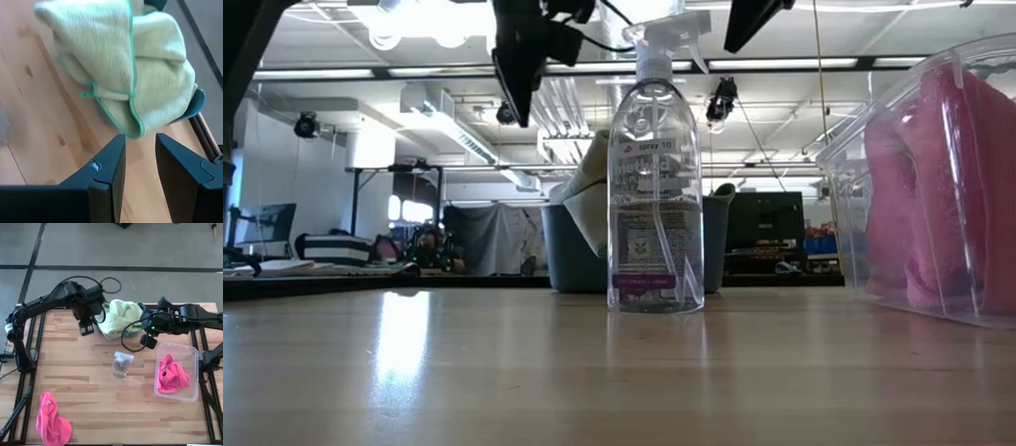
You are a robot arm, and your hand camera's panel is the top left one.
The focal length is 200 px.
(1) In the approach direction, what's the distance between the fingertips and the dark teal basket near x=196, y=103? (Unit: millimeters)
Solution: 240
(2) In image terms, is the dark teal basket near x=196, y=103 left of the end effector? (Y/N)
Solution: N
